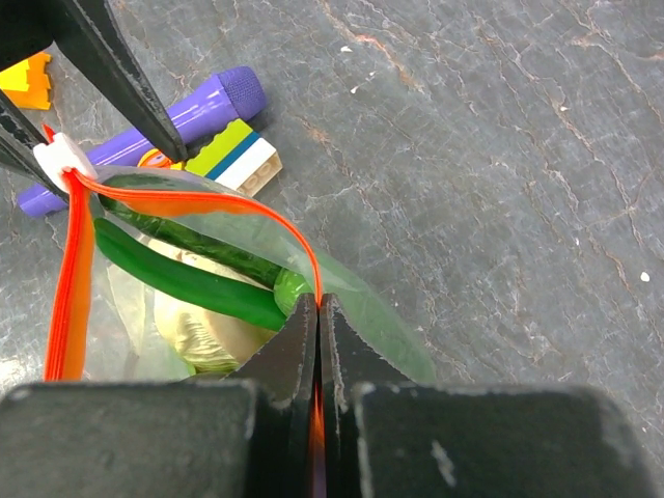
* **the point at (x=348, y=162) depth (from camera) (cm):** 40
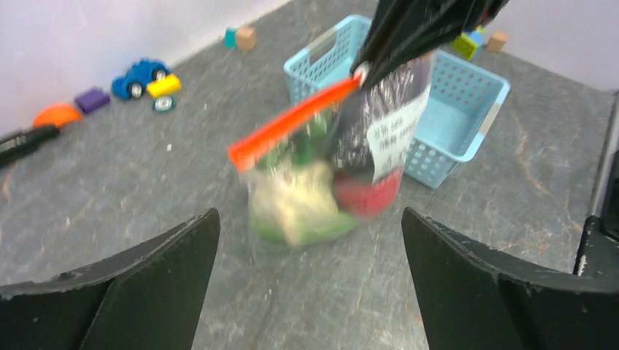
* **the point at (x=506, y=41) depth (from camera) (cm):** 66
